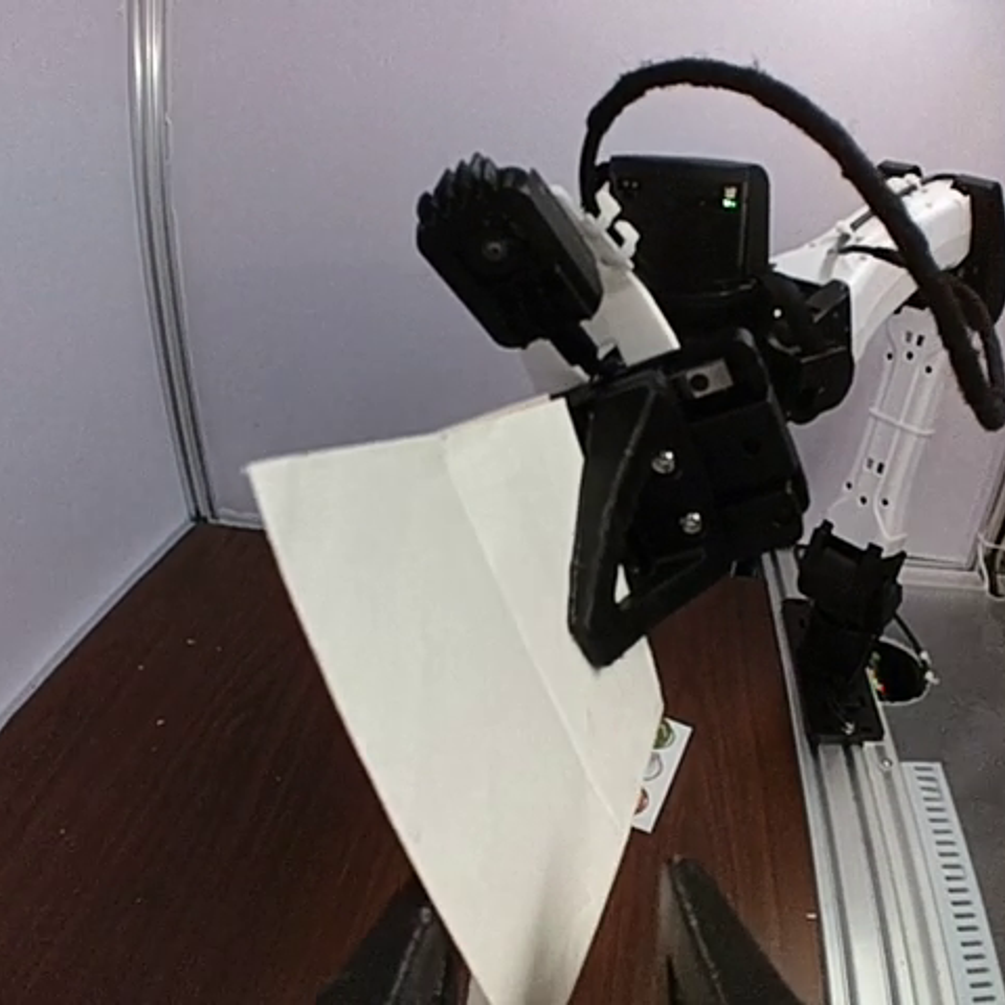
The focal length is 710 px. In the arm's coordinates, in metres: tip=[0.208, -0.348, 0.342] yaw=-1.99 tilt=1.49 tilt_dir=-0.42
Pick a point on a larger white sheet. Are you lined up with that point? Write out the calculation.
Larger white sheet: at (423, 545)
Going straight down, the gripper lands at: (559, 955)
Offset right in the picture ~ -0.020 m
Offset up in the picture ~ 0.033 m
Picture right, in the arm's axes = (cos(yaw), sin(yaw)) = (cos(-1.99), sin(-1.99)) = (-0.407, -0.913)
Picture up, in the arm's axes = (-sin(yaw), cos(yaw)) = (0.913, -0.407)
Move = offset right * picture right + offset up * picture up = -0.020 * (-0.407, -0.913) + 0.033 * (0.913, -0.407) = (0.038, 0.005) m
Target = tip + move = (0.208, -0.348) + (0.038, 0.005) = (0.246, -0.343) m
Length of the move = sqrt(0.038**2 + 0.005**2) = 0.038 m
Lined up (within 0.02 m)? 0.038 >= 0.02, so no
